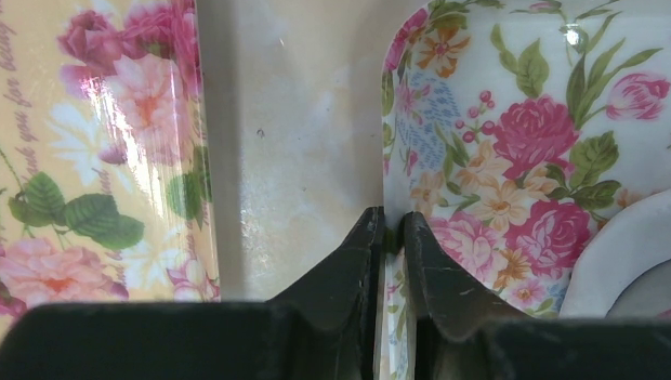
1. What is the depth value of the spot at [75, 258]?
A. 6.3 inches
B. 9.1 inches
A. 6.3 inches
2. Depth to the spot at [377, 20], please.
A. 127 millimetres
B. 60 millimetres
A. 127 millimetres
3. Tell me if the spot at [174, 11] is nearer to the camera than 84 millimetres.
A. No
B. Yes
A. No
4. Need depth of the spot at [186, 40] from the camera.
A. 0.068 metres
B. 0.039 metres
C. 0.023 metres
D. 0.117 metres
D. 0.117 metres
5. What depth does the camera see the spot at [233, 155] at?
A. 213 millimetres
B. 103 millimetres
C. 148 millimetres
C. 148 millimetres
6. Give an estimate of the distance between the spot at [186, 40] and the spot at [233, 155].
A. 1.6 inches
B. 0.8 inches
A. 1.6 inches
